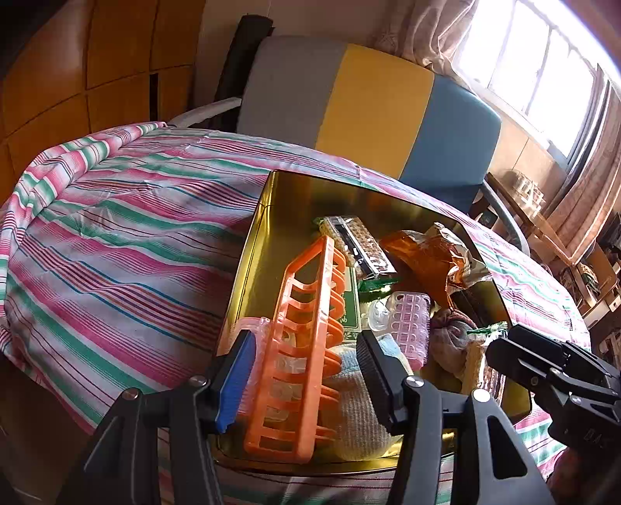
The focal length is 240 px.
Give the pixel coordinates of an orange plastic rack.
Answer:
[306, 334]

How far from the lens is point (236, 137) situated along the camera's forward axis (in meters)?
0.435

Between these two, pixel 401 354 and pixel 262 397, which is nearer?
pixel 262 397

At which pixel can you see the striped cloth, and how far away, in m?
(116, 241), 0.208 m

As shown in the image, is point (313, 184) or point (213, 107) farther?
point (213, 107)

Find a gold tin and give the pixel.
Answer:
(248, 272)

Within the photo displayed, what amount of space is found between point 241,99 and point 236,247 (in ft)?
3.131

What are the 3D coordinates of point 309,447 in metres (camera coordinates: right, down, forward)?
(0.002, 0.070, 0.076)

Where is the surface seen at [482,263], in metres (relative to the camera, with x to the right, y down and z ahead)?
(0.190, -0.008, 0.203)

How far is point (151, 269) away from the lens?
19.7 cm

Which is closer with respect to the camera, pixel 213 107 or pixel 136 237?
pixel 136 237

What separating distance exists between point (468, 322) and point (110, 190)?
0.485m

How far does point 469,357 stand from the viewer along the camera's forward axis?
0.486ft

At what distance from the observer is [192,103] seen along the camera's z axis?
1073mm

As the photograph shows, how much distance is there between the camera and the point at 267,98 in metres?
0.804

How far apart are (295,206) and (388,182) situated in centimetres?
23.9

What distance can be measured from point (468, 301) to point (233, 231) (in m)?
0.275

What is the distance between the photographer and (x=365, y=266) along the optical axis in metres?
0.219

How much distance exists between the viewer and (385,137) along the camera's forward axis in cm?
80.0

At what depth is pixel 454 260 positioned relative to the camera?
0.194 meters
